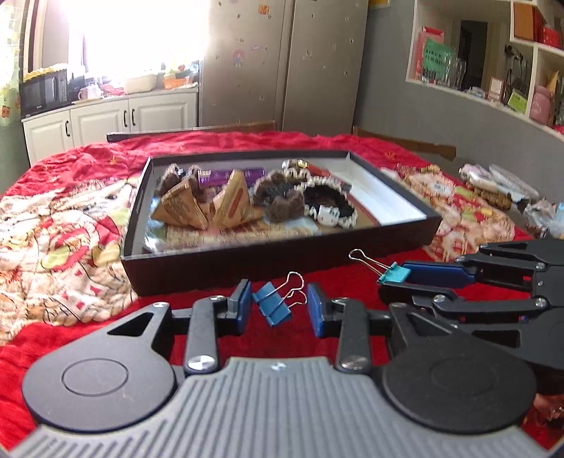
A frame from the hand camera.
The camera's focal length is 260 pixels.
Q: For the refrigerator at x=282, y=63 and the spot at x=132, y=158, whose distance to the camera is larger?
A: The refrigerator at x=282, y=63.
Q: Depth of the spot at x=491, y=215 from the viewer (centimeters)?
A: 37.1 centimetres.
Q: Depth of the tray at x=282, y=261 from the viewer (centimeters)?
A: 20.8 centimetres.
